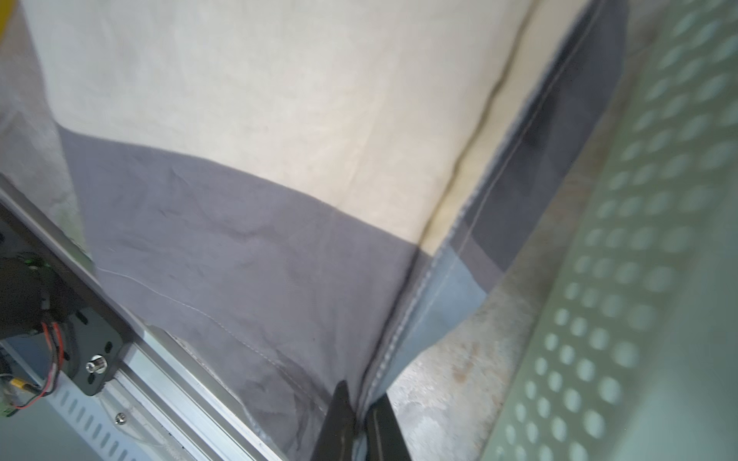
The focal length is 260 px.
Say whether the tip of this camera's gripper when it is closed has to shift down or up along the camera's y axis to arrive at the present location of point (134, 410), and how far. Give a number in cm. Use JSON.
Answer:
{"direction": "down", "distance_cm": 9.3}

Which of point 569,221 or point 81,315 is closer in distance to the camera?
point 569,221

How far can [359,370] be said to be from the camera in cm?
9.1

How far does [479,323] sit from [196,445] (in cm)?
25.1

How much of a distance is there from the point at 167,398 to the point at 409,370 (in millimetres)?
209

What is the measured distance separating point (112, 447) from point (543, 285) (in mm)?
386

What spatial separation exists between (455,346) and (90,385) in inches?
12.25

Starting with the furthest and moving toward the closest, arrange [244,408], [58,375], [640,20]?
[58,375] > [244,408] > [640,20]

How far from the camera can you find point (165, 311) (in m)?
0.21

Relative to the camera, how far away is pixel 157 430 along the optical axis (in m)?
0.23

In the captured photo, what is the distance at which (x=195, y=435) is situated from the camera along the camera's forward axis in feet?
0.72

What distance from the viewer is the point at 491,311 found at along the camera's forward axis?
17.5 cm

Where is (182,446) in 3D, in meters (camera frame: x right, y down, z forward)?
(-0.156, 0.169, 0.224)

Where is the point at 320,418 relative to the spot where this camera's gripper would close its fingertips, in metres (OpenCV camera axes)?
(-0.028, 0.063, 0.078)

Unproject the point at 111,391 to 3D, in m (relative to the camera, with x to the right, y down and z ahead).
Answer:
(-0.226, 0.129, 0.233)

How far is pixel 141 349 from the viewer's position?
8.76 inches

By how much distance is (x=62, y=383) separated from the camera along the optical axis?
0.796 ft

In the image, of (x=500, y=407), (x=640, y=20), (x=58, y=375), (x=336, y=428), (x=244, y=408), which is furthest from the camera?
(x=58, y=375)

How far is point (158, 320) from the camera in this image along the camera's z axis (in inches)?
8.61

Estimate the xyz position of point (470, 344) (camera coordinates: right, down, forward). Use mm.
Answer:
(76, 70, 179)

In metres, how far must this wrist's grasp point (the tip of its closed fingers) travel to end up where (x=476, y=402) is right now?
0.13

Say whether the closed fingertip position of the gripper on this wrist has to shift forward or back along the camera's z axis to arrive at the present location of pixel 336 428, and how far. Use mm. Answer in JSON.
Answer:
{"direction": "back", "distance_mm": 29}

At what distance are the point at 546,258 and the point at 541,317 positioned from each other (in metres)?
0.04

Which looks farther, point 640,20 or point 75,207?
point 75,207

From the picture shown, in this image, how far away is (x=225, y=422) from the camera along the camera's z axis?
21.4cm

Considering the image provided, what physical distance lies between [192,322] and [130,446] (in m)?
0.14
